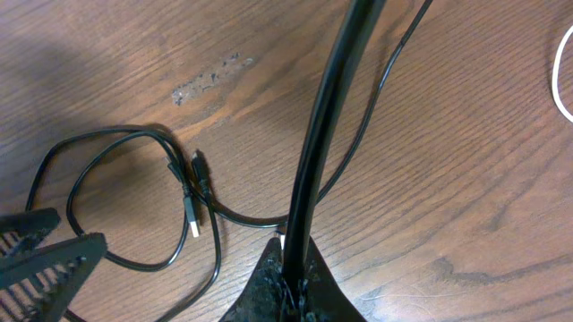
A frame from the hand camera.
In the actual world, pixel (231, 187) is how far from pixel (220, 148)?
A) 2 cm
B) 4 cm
B
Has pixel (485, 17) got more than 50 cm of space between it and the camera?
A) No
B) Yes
A
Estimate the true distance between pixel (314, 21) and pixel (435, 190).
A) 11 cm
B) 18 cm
B
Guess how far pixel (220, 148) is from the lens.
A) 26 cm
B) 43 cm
A
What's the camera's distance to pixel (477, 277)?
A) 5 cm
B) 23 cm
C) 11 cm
B
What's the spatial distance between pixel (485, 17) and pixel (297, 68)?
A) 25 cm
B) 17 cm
B
